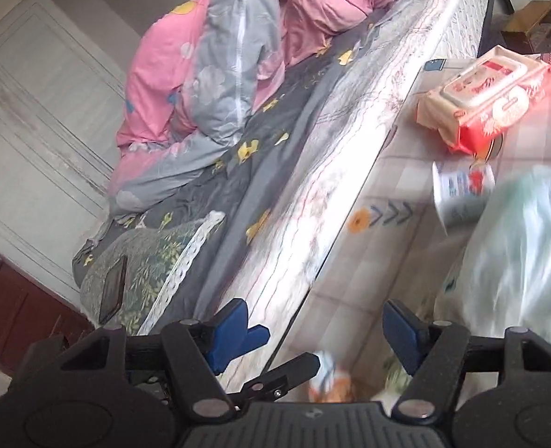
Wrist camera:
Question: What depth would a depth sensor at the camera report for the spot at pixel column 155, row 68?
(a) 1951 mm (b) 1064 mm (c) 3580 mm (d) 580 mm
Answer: (b) 1064 mm

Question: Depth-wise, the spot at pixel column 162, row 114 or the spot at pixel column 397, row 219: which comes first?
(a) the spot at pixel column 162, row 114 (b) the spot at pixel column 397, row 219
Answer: (b) the spot at pixel column 397, row 219

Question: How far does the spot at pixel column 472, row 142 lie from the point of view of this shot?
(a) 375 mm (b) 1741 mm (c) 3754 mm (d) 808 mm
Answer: (a) 375 mm

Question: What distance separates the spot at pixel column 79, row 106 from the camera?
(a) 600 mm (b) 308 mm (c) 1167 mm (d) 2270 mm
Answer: (d) 2270 mm

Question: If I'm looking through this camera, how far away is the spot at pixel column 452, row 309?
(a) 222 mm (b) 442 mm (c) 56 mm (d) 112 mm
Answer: (a) 222 mm

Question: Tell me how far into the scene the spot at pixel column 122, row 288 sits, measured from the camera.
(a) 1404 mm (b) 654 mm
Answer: (b) 654 mm

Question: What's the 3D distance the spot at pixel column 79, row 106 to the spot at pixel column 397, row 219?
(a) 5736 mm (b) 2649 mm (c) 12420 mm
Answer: (b) 2649 mm

